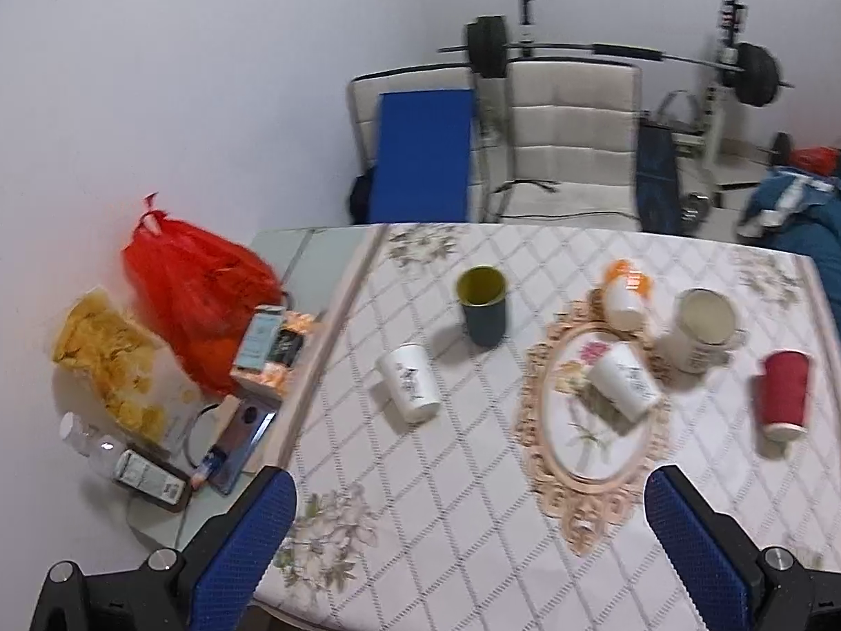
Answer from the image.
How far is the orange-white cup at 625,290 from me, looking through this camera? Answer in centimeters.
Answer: Approx. 55.7 centimeters
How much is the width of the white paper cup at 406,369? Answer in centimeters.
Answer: Approx. 6.1 centimeters
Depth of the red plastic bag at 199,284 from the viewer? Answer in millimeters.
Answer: Approx. 557 millimeters
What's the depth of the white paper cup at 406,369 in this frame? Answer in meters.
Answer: Approx. 0.533 meters
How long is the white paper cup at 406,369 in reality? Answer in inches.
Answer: Approx. 3.8 inches
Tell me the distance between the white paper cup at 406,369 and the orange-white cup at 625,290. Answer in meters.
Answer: Approx. 0.314 meters
